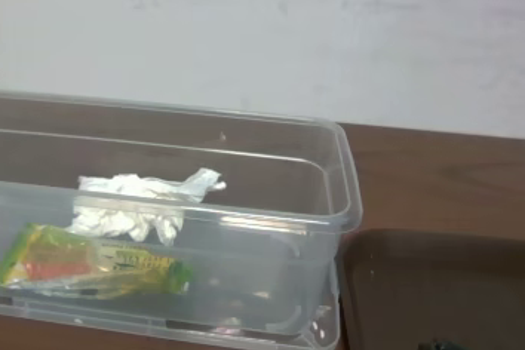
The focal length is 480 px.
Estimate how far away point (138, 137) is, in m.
0.381
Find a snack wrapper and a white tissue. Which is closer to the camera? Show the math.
Snack wrapper: pixel (60, 264), depth ≈ 30.4 cm
White tissue: pixel (98, 221), depth ≈ 27.3 cm
Compare the depths: 27.3 < 30.4
Closer: white tissue
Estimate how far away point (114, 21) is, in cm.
59.7
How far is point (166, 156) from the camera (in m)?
0.390
